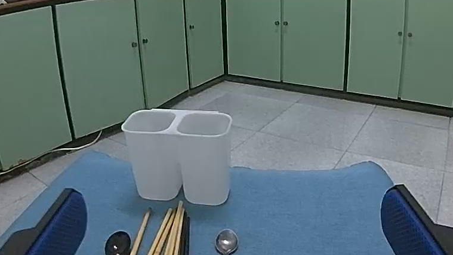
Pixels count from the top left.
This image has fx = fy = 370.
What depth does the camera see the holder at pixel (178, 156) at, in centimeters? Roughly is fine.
The holder at pixel (178, 156) sits about 50 centimeters away.
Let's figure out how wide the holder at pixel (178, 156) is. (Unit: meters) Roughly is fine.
Probably around 0.14 meters.
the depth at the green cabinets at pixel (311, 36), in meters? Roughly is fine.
Close to 2.36 meters.
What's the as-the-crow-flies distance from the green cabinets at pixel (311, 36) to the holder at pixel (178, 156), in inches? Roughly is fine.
That's roughly 78 inches.
